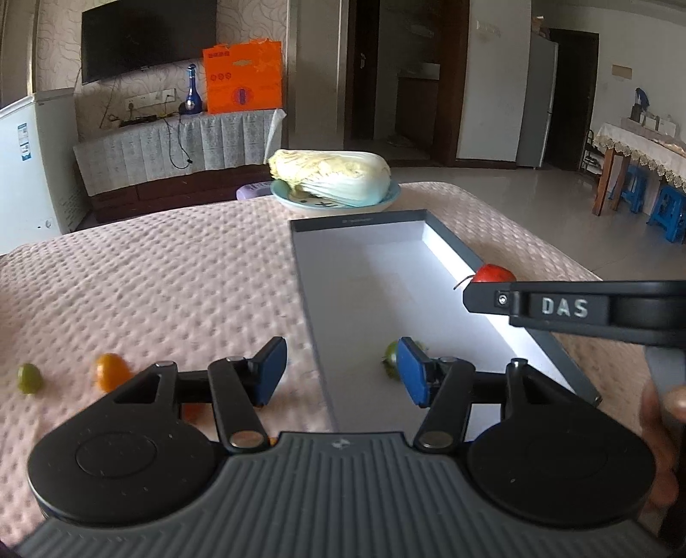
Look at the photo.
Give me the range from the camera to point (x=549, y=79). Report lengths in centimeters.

237.8 cm or so.

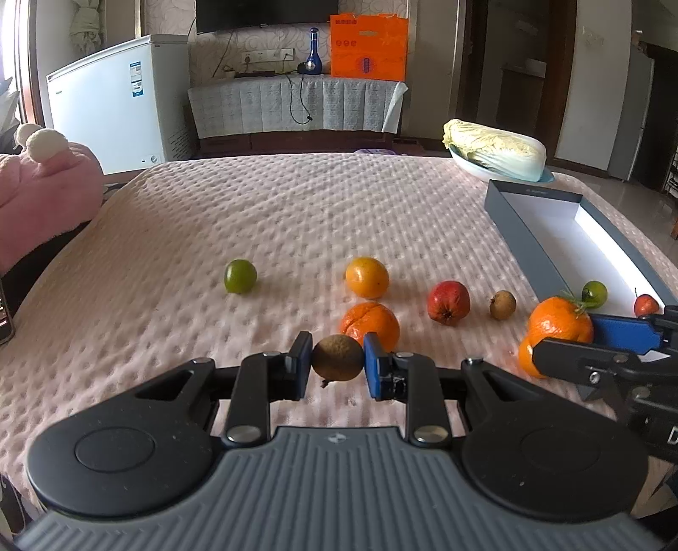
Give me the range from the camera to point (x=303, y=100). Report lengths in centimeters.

157.4 cm or so.

